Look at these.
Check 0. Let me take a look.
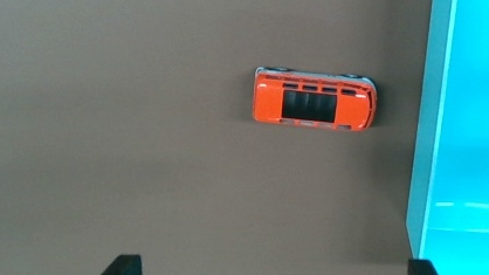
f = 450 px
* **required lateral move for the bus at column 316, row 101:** right
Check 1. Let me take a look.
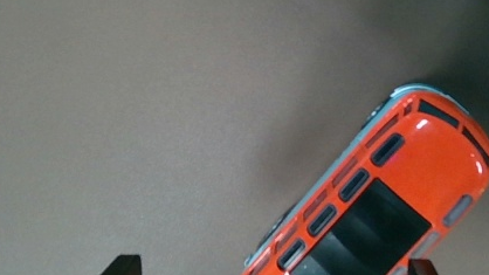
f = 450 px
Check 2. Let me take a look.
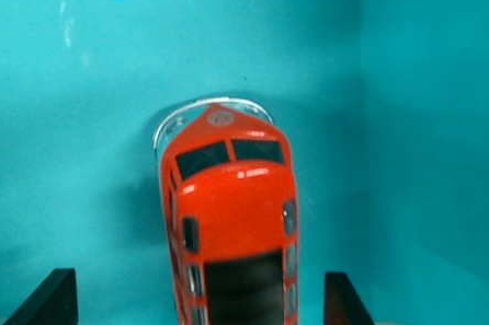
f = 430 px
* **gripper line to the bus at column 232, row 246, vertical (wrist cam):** up: 2.6 cm
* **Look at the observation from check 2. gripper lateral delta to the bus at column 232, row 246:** right: 1.1 cm
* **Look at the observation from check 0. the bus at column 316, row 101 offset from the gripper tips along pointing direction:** 26.7 cm
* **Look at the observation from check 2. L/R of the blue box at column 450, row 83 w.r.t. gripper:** right
